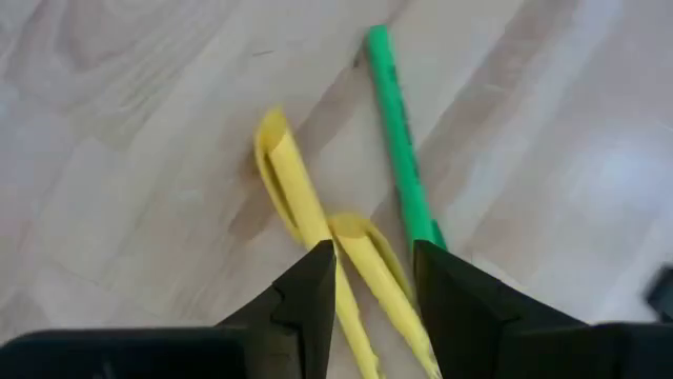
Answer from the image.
**Question:** distance camera the green marker near (422, 226)
Give it in cm. Reply in plain English.
**Answer:** The green marker near (422, 226) sits about 15.4 centimetres away.

**Question:** Looking at the image, how far left or right of the fingertips is the green marker near (422, 226), in cm? Reply in plain English.
**Answer:** 2.7 centimetres right, roughly.

**Question:** Is the yellow marker near (365, 245) less than 2 centimetres away from the gripper tips or not? Return a boolean.
**Answer:** false

